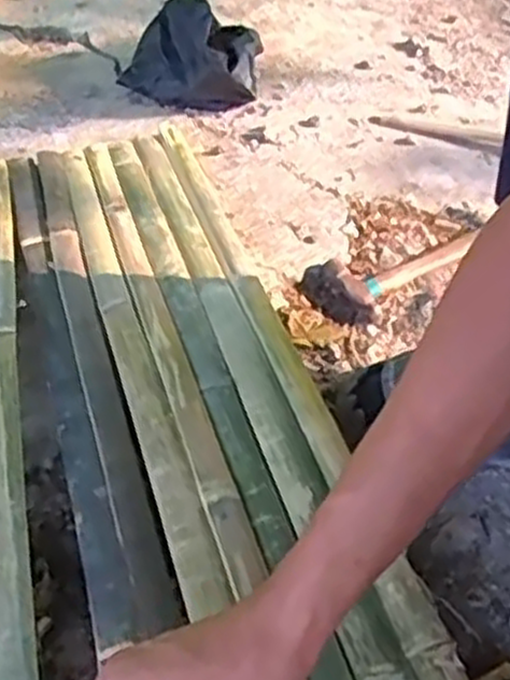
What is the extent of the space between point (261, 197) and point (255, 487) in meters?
0.442

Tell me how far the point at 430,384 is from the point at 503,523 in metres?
0.256

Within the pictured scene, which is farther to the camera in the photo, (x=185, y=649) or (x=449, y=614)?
(x=449, y=614)

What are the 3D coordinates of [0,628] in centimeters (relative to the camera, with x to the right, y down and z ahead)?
(-15.3, 17.3, 50.9)

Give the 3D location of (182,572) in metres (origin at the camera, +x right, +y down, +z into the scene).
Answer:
(-0.047, 0.151, 0.550)

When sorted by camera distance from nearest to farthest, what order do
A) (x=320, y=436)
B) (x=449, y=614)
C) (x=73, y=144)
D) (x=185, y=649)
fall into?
(x=185, y=649)
(x=449, y=614)
(x=320, y=436)
(x=73, y=144)

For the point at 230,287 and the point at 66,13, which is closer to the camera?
the point at 230,287

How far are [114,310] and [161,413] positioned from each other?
0.468 feet

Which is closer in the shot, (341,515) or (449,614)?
(341,515)

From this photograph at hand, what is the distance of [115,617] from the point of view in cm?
52.9

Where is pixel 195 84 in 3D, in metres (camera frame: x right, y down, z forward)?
(-0.080, -0.341, 1.081)

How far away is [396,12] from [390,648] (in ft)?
3.767

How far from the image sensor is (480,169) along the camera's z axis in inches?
40.86

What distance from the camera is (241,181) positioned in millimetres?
981

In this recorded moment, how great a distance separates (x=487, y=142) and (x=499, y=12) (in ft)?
1.366

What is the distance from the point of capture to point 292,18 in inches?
52.62

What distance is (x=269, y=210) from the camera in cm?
93.5

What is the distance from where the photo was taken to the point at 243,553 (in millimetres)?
548

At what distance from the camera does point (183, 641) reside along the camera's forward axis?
416 millimetres

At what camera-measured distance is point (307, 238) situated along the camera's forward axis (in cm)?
89.8

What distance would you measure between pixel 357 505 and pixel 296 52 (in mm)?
986

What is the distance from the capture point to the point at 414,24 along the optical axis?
135.3 centimetres

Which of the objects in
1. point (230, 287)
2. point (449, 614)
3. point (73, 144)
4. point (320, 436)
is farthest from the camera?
point (73, 144)
